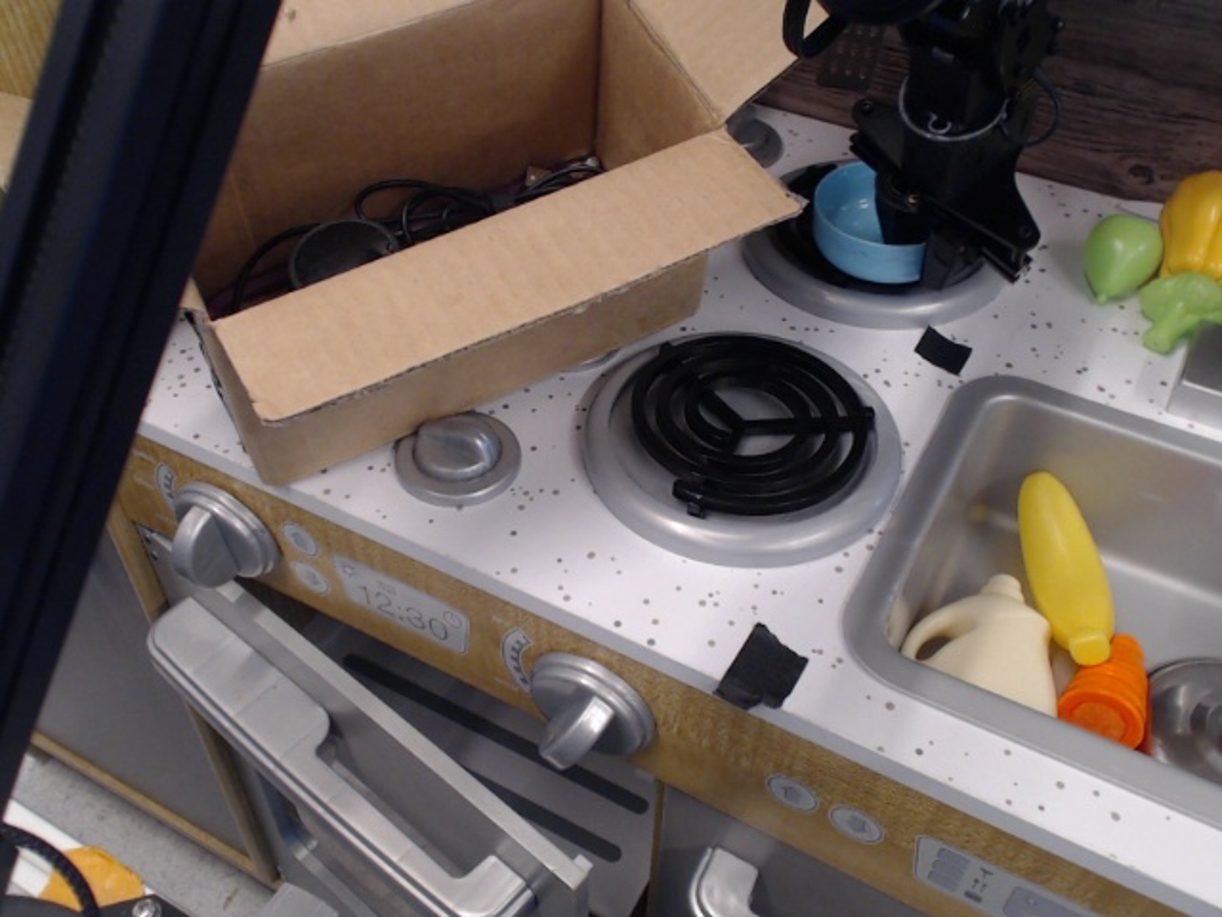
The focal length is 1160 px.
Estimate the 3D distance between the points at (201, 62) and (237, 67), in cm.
0.6
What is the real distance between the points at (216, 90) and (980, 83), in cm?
33.2
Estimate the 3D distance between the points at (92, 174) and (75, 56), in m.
0.017
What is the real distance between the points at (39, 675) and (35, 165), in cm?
8.0
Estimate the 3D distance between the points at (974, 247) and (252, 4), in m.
0.398
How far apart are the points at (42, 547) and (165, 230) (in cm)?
5.1
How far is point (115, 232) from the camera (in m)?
0.159
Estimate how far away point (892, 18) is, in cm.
33.2
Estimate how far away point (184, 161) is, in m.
0.163
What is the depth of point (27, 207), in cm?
16.2
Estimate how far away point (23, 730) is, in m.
0.188
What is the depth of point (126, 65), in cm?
15.2
